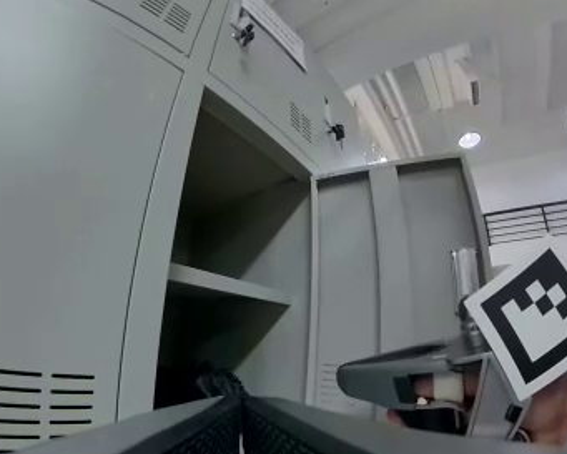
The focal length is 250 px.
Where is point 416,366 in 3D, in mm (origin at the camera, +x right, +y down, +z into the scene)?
(90, 86, 142)

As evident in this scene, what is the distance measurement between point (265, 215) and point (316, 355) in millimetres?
300

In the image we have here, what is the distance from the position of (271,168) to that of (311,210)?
10.9 cm

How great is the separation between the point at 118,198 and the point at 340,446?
20.8 cm

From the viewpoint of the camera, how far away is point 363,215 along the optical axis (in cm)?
41.1

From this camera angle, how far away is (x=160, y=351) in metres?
0.53

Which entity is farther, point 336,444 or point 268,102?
point 268,102

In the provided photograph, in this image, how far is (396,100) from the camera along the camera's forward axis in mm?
4545

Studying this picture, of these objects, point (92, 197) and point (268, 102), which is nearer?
point (92, 197)

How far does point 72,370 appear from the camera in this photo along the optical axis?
0.11 m

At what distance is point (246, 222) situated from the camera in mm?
565

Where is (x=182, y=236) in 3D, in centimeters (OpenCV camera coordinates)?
(-28.0, 2.2, 66.3)

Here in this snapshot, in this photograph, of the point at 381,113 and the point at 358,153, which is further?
the point at 381,113

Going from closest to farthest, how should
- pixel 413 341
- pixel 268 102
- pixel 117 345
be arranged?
pixel 117 345, pixel 413 341, pixel 268 102

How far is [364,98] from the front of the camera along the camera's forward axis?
4.43 metres

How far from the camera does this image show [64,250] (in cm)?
13.2

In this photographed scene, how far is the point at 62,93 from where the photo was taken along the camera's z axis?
15.0 cm

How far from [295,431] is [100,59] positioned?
0.31 meters

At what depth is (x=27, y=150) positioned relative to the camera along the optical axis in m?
0.12

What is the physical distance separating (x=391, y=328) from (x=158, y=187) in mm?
334

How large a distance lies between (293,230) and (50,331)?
40.6 cm

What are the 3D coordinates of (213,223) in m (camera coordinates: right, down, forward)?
(-0.182, -0.012, 0.647)

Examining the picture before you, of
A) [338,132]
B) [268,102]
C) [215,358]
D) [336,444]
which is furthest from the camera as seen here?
[338,132]
